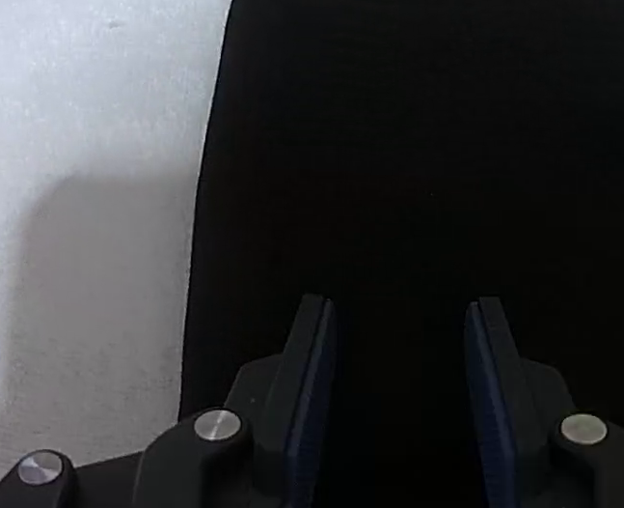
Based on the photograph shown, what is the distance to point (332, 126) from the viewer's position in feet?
0.51

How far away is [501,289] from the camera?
0.13 m

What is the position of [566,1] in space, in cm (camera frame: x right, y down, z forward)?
(9.4, -9.3, 19.2)

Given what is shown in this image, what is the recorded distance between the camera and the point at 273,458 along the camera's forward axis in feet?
0.26

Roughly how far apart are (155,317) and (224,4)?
0.13m

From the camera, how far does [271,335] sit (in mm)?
126

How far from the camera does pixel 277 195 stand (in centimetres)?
14.4

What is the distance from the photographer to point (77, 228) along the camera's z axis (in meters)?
0.15

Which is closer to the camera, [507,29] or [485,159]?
[485,159]

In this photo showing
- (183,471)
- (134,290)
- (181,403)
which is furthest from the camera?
(134,290)

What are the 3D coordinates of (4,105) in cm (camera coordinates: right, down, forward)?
(-10.4, -4.4, 17.4)

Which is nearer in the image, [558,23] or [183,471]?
[183,471]

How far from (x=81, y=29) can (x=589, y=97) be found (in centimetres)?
18.1

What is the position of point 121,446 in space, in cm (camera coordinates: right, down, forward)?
(-4.2, 4.2, 12.0)

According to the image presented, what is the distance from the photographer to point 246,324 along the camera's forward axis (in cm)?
12.7

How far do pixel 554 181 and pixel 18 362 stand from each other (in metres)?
0.14

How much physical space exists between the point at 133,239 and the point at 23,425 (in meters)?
0.06

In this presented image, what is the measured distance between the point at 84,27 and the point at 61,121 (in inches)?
1.98

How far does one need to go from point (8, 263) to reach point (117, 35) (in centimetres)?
9.7

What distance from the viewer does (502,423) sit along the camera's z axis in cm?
8.2

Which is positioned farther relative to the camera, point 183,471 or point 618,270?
point 618,270

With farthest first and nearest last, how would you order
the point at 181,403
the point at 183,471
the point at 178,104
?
the point at 178,104, the point at 181,403, the point at 183,471

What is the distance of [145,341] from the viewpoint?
13.5 cm
